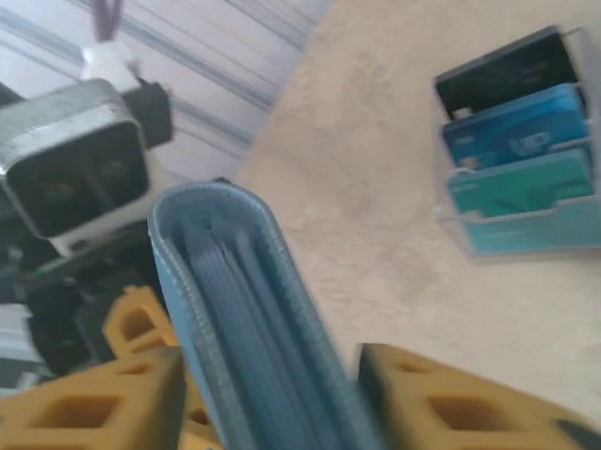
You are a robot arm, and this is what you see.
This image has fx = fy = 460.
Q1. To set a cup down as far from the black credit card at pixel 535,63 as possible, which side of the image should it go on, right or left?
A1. left

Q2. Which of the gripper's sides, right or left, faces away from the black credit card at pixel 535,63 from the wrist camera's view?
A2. left

